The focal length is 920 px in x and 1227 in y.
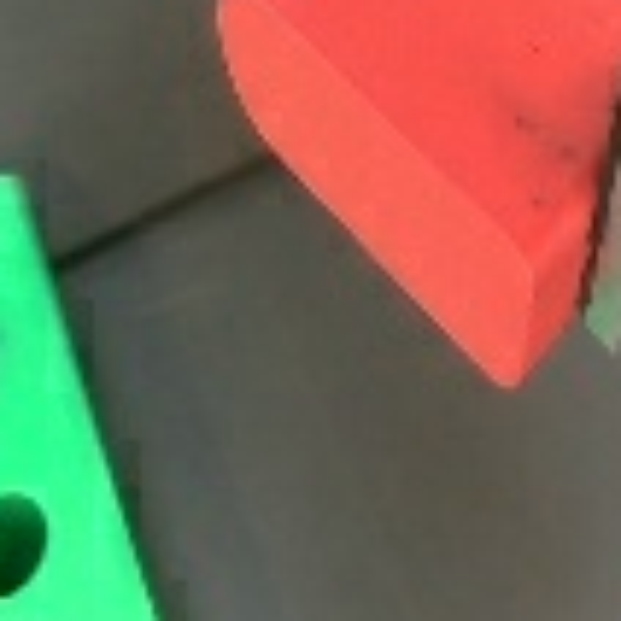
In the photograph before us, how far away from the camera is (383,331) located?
0.327 meters

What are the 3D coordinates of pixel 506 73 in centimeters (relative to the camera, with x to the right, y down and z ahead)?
(3.0, -2.7, 13.5)

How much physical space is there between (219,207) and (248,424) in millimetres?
72

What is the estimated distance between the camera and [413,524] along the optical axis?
29.6 centimetres

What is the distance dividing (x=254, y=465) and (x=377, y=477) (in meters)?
0.041

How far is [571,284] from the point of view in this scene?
131mm

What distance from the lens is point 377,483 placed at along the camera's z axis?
30.2 cm

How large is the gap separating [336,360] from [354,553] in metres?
0.054

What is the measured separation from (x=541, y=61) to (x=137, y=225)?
9.32 inches

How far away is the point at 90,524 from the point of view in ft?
0.812

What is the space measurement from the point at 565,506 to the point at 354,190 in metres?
0.180

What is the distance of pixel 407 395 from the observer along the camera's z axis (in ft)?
1.036

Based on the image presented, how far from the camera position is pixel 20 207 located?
0.965ft

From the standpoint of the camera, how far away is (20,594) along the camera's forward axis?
240 millimetres

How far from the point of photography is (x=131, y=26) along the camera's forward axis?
33.3 centimetres

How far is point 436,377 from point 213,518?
0.274 feet

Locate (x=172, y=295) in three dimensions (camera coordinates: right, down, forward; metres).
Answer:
(-0.049, -0.004, 0.338)

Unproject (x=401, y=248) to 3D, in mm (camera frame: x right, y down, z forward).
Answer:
(14, -7, 141)
